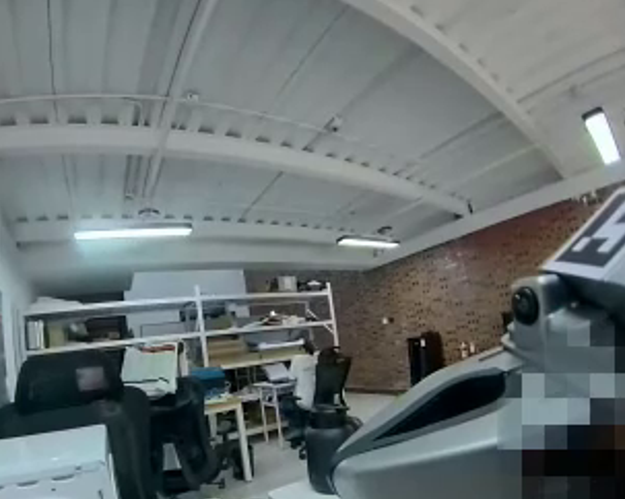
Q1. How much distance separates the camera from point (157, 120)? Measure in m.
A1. Maybe 2.14 metres.

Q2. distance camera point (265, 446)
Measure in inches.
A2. Close to 117 inches.

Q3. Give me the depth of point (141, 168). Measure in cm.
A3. 253 centimetres from the camera.

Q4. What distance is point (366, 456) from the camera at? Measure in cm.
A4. It's 10 centimetres away.

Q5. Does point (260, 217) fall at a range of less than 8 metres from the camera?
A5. yes

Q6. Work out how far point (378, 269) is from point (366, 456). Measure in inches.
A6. Best guess: 203 inches.

